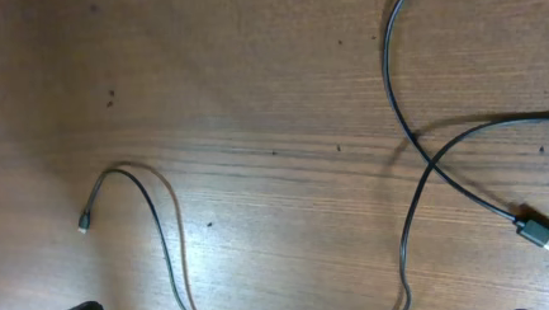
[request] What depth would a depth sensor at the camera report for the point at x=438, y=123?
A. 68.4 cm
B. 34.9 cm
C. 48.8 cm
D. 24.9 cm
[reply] D
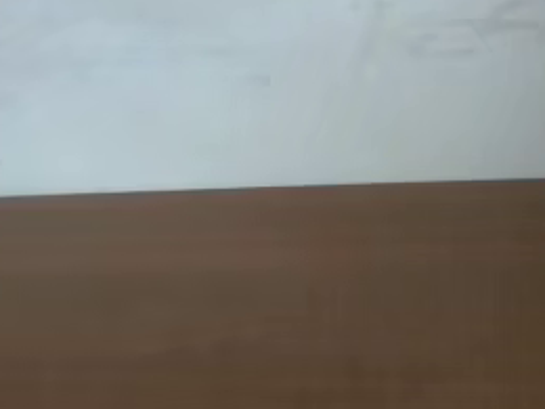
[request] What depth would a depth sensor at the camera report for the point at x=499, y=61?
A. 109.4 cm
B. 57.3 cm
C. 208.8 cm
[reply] B
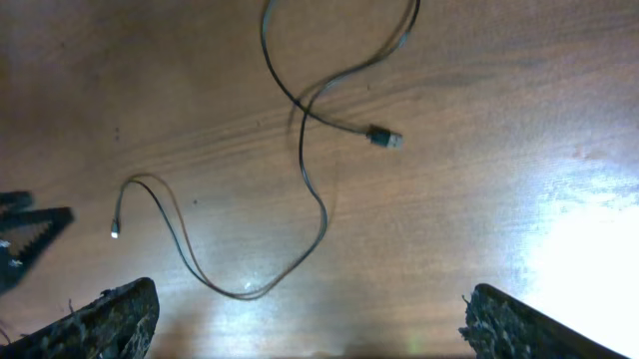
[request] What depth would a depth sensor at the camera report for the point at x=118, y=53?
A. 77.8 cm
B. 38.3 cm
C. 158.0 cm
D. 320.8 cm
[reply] B
